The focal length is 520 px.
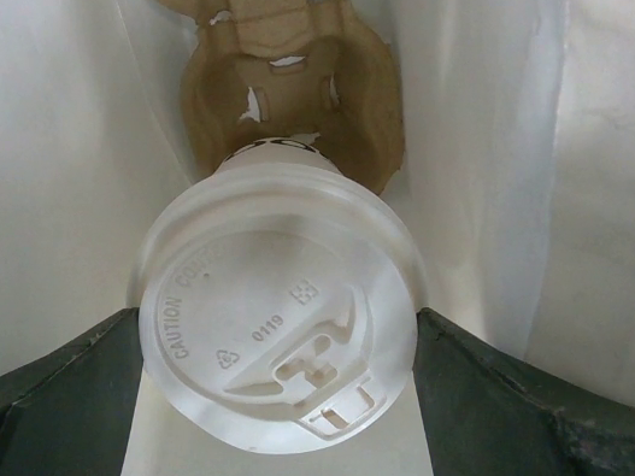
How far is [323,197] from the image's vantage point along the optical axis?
5.01 inches

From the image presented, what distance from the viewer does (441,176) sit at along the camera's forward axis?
26.4cm

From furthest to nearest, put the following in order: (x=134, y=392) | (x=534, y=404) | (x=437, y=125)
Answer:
(x=437, y=125) → (x=134, y=392) → (x=534, y=404)

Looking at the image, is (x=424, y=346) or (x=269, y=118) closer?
(x=424, y=346)

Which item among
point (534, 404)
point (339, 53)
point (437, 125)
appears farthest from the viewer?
point (437, 125)

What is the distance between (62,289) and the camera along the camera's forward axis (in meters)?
0.27

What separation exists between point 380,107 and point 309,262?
0.13 m

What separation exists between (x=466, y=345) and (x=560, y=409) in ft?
0.11

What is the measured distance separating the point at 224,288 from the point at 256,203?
2.4cm

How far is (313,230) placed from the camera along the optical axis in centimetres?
12.7

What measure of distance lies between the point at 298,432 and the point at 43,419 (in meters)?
0.08

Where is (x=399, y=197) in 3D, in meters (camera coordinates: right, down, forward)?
(0.041, -0.021, 0.269)

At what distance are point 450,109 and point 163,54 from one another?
136 millimetres

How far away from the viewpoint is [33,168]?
9.93 inches

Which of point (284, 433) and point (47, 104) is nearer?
point (284, 433)

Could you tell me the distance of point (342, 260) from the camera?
0.427 feet

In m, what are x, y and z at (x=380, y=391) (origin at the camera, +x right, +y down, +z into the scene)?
(0.017, 0.042, 0.143)

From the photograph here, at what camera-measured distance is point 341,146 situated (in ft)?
0.81

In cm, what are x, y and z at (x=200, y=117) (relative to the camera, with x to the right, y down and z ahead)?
(-5.3, -5.5, 23.5)

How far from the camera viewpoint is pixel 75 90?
9.47 inches

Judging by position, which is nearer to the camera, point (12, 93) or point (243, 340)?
point (243, 340)

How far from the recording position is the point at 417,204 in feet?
0.89

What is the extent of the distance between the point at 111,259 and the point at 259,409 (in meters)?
0.15
